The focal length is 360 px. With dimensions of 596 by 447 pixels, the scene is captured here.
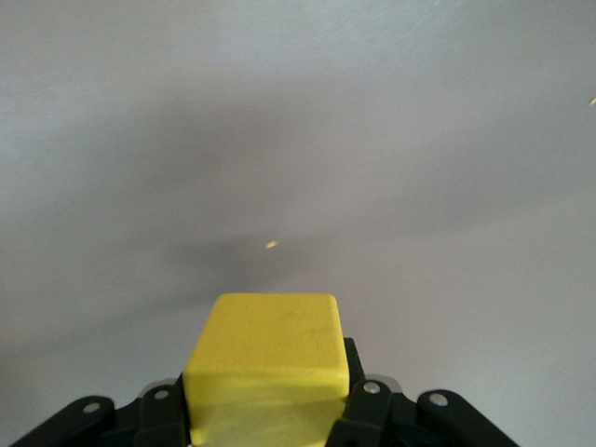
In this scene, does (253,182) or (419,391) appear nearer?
(253,182)

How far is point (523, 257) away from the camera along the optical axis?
28.8 centimetres

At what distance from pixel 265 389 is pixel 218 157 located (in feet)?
0.574

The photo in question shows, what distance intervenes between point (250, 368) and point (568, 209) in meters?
0.280

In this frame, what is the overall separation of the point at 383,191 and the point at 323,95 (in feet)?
0.260

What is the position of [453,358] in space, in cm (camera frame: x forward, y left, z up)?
(33.1, -14.1, -12.3)

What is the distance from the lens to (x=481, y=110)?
0.238m

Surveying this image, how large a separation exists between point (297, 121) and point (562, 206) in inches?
8.25

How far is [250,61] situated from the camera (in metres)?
0.221

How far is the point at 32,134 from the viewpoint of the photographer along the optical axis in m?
0.234

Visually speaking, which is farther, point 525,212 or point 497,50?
point 525,212

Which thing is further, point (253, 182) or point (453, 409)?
point (253, 182)

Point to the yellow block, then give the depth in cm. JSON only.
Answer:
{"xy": [265, 359], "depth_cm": 10.8}

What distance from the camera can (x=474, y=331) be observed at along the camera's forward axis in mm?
318

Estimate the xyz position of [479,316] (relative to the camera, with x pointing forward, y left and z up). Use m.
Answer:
(0.311, -0.155, -0.079)

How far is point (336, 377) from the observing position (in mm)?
105

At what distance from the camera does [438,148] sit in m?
0.248

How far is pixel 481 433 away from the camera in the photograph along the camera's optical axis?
0.091 m
